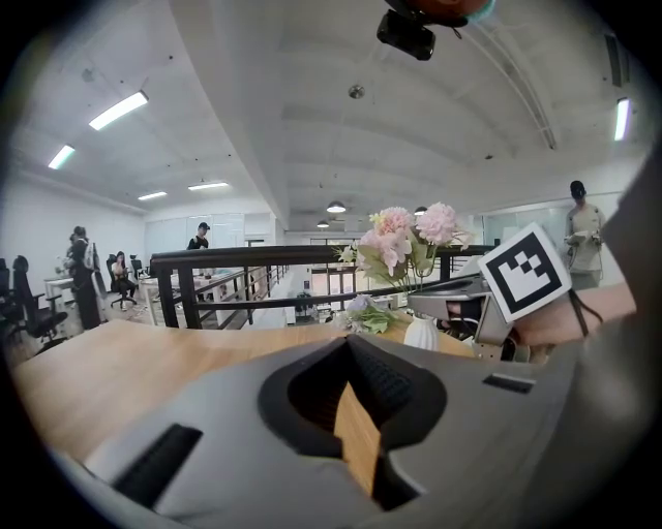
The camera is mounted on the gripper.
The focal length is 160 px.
How far apart, point to point, are pixel <300, 136> and pixel <206, 198> (centimetres)?
367
Estimate the distance from the camera to pixel <339, 137>. Report lengths in centimetres.
287
How far does pixel <266, 129> lie from the point of view of this shot (centimetres)?
164
Judge whether pixel <300, 136> lies more than 100 cm away from the camera.
Yes.
Tell me how far into the scene pixel <203, 213> sits, measured from the camera. Report lengths in centimetres.
388
